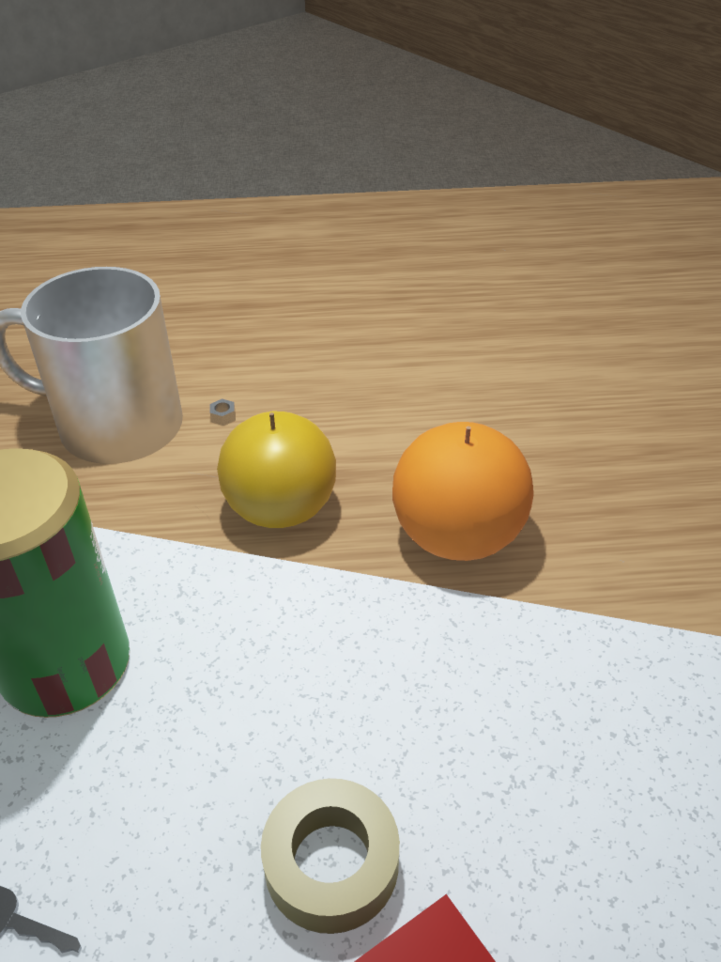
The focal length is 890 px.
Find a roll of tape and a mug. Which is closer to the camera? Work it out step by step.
Roll of tape: pixel (343, 896), depth ≈ 35.3 cm
Mug: pixel (103, 375), depth ≈ 51.8 cm
Compare the depths: 35.3 < 51.8
Closer: roll of tape
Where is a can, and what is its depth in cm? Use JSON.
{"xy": [53, 592], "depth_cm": 37.6}
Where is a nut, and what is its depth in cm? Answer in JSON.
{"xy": [222, 411], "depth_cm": 60.1}
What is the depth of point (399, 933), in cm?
31.4
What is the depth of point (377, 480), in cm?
55.2
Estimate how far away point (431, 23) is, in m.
3.597
